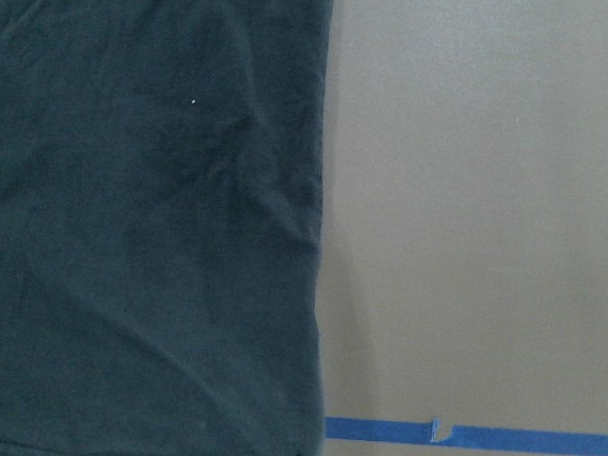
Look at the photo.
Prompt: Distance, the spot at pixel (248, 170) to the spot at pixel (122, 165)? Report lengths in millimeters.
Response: Straight line: 71 mm.

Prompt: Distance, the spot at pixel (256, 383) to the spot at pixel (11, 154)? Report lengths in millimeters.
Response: Straight line: 190 mm.

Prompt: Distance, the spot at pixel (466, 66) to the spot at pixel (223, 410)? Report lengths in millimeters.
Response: Straight line: 216 mm.

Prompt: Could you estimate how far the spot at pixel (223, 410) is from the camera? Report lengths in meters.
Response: 0.239 m, roughly.

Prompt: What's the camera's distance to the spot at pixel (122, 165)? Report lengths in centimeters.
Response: The depth is 27.1 cm.

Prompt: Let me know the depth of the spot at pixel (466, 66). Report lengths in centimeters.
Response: Around 25.8 cm.

